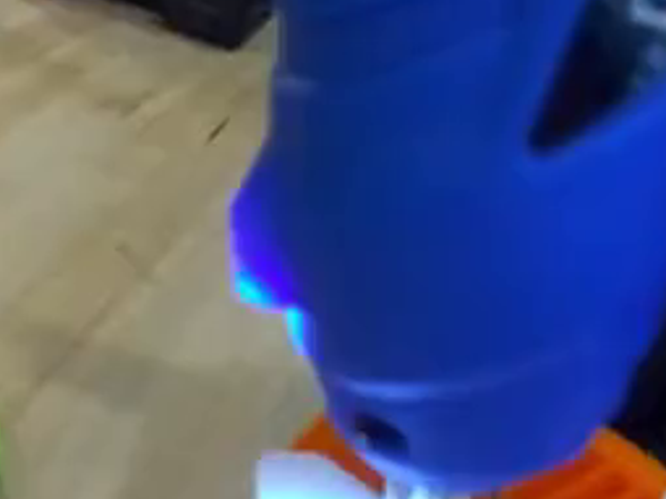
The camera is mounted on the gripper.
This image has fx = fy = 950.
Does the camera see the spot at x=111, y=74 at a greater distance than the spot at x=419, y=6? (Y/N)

Y.

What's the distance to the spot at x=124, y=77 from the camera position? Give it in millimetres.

707 mm.

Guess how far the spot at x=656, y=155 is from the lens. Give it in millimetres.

113 mm.

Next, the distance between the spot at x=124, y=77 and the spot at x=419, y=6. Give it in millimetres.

632 mm.

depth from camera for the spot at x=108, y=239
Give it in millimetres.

511 mm.

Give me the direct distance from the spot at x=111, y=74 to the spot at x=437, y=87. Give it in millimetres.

633 mm.

